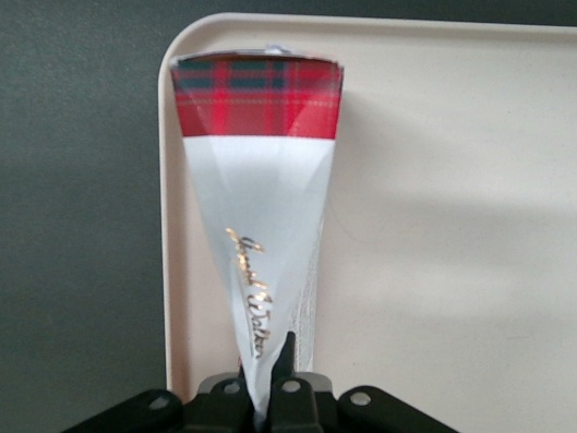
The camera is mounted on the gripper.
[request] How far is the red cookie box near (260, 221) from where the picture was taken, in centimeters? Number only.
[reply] 11.7
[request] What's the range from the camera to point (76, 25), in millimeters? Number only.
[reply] 208
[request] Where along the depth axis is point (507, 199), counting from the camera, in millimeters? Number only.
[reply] 219
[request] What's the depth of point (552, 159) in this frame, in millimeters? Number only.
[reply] 216
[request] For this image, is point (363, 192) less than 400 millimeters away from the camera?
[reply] yes
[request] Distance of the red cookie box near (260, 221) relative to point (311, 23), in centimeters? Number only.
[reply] 12.8
